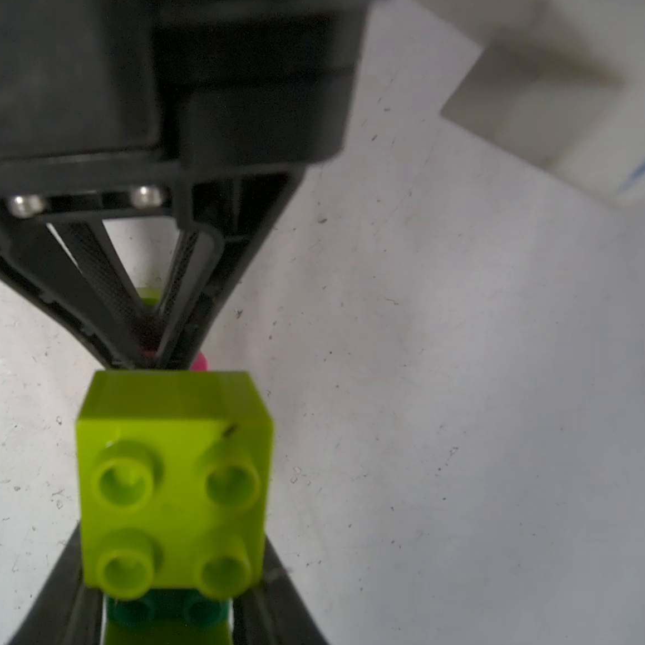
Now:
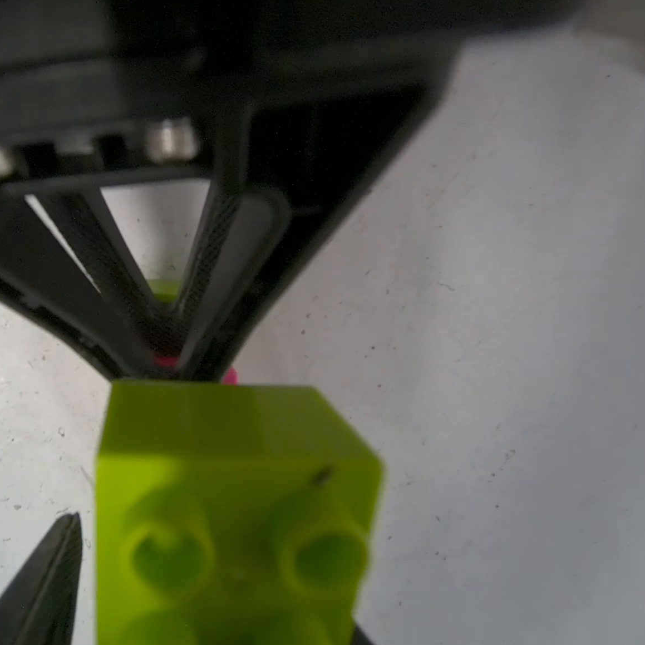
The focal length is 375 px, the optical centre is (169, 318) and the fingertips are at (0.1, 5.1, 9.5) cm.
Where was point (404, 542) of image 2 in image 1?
[363, 531]
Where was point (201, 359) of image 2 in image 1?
[173, 348]
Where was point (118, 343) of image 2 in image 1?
[110, 333]
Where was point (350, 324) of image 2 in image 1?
[311, 331]
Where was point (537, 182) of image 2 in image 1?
[465, 217]
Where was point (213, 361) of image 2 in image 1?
[184, 350]
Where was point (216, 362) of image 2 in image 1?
[186, 351]
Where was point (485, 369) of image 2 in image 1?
[428, 374]
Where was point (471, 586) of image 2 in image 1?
[425, 574]
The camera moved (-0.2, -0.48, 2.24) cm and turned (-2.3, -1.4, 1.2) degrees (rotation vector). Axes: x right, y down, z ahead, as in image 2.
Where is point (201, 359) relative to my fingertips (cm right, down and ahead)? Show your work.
Same point in image 1: (173, 348)
Lens distortion: small
Corrected for the turn = (173, 348) rotated by (2.3, 1.4, -1.2) degrees = (183, 333)
Disparity in y = 333 − 359 = -26 px
Pixels from centre = 333 − 318 = 15 px
Depth = (focal length × move down − pixels from centre × move ahead) / disparity = (375 × (-0.48) − 15 × 2.24) / (-26) = (-180 − 33.6) / (-26) = -213.6 / (-26) = 8.2 cm
Right of the camera = (x − centre x) × depth / focal length = (201 − 169) × 8.2 / 375 = 0.7 cm
Down from the camera = (y − centre y) × depth / focal length = (359 − 318) × 8.2 / 375 = 0.9 cm
Offset = (right, down, depth) − fingertips = (0.7, 0.9, 8.2) − (0.1, 5.1, 9.5) = (0.6, -4.2, -1.3) cm
Between the fingers? no
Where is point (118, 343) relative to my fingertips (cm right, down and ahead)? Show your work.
Same point in image 1: (110, 333)
Lens distortion: small
Corrected for the turn = (110, 333) rotated by (2.3, 1.4, -1.2) degrees = (120, 319)
Disparity in y = 319 − 343 = -24 px
Pixels from centre = 319 − 318 = 1 px
Depth = (focal length × move down − pixels from centre × move ahead) / disparity = (375 × (-0.48) − 1 × 2.24) / (-24) = (-180 − 2.24) / (-24) = -182.24 / (-24) = 7.6 cm
Right of the camera = (x − centre x) × depth / focal length = (118 − 169) × 7.6 / 375 = -1.0 cm
Down from the camera = (y − centre y) × depth / focal length = (343 − 318) × 7.6 / 375 = 0.5 cm
Offset = (right, down, depth) − fingertips = (-1.0, 0.5, 7.6) − (0.1, 5.1, 9.5) = (-1.1, -4.6, -1.9) cm
Between the fingers? no
